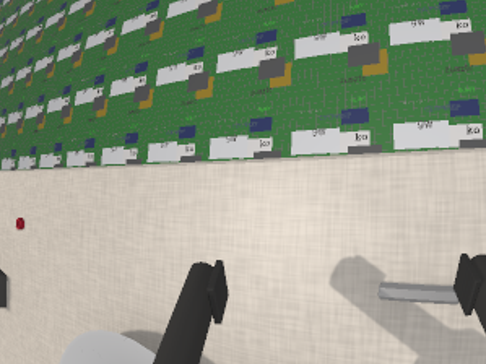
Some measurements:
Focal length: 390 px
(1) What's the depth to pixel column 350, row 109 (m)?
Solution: 1.044 m
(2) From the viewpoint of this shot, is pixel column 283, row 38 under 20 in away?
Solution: no
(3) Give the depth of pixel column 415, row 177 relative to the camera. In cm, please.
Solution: 15.0 cm
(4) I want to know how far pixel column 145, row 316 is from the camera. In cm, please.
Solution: 22.6 cm
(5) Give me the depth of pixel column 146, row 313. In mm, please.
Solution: 225 mm
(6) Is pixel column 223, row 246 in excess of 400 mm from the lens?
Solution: no
